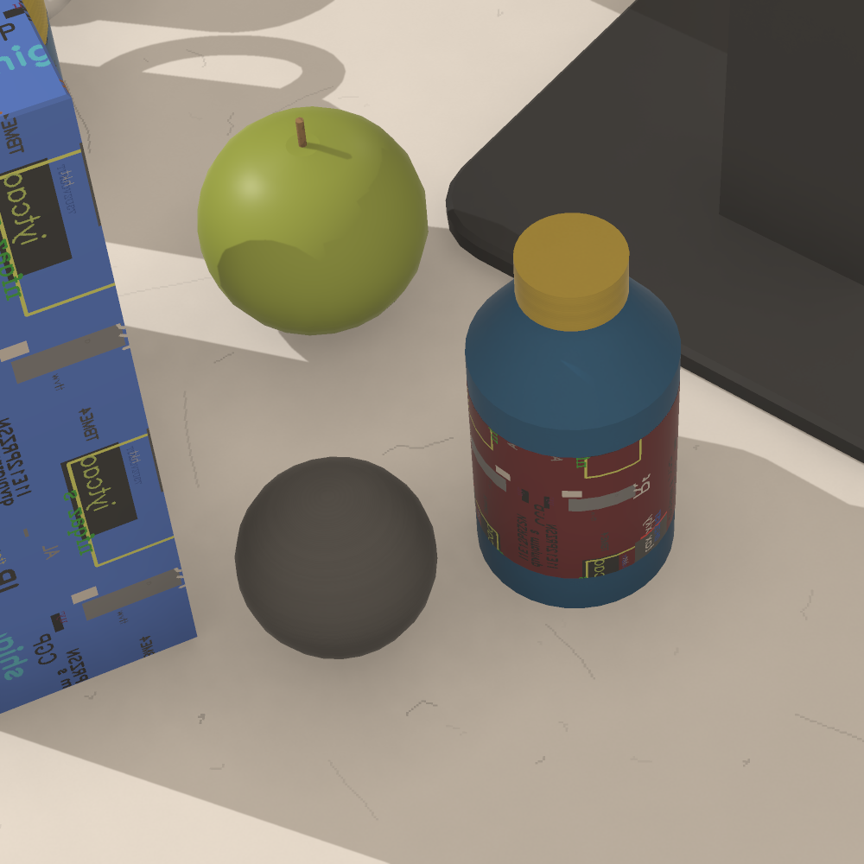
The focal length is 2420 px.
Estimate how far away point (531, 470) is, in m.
0.65
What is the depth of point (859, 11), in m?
0.68
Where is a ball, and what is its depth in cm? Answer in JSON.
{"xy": [336, 557], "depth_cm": 65.2}
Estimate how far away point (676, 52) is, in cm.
83.0
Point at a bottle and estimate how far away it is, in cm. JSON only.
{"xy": [574, 419], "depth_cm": 63.5}
